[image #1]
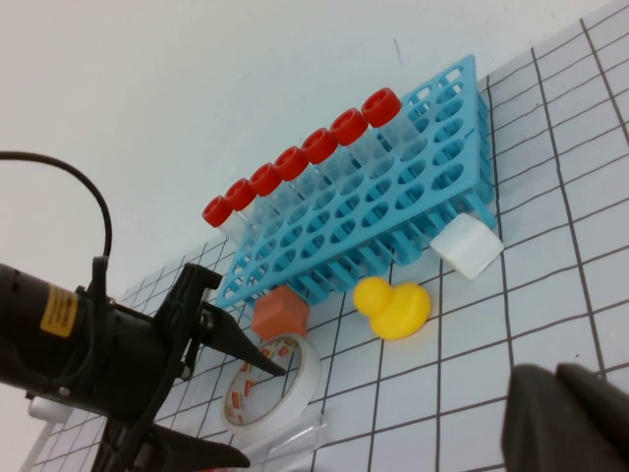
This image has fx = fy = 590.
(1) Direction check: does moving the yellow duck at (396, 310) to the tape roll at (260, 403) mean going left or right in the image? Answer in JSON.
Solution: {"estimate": "left"}
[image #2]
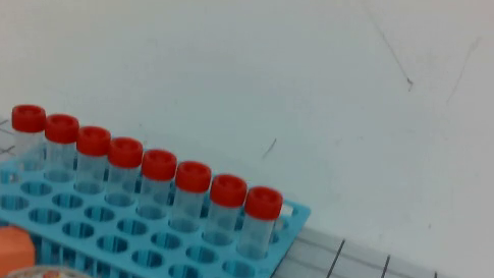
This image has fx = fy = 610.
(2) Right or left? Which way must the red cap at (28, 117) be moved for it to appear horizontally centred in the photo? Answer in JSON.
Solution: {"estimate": "right"}
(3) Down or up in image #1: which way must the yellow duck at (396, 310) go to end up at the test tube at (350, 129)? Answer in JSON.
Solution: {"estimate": "up"}
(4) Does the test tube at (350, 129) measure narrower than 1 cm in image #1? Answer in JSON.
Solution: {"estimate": false}
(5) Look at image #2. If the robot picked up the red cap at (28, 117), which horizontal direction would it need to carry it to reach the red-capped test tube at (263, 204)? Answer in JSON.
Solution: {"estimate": "right"}
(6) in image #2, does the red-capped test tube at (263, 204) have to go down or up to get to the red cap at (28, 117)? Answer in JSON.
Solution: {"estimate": "up"}
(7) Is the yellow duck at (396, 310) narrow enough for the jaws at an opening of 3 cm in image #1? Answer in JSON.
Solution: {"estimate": false}
